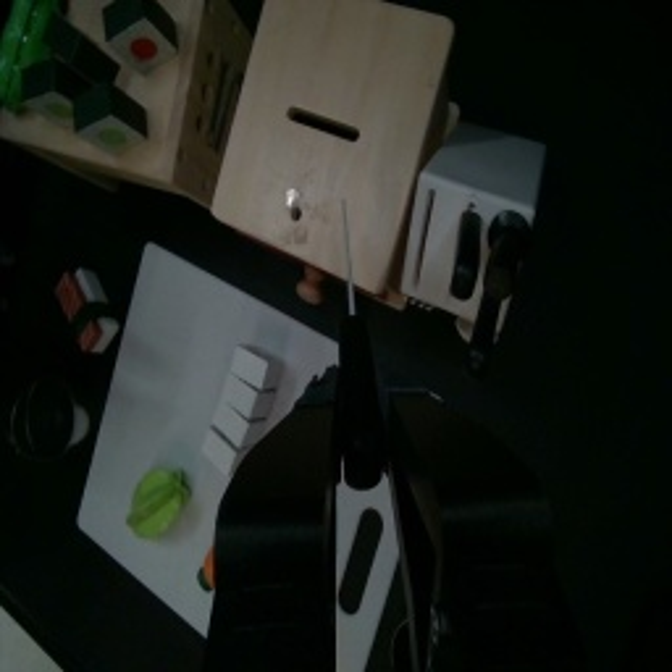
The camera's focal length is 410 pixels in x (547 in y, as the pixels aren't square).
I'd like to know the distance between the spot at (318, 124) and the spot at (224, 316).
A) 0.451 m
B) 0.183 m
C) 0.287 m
B
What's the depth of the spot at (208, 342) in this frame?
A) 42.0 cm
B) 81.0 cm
A
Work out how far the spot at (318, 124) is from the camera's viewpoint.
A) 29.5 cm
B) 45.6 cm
A
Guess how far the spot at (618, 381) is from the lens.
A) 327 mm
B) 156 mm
A
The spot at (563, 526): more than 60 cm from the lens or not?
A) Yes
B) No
B
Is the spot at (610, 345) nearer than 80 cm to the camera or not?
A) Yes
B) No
A
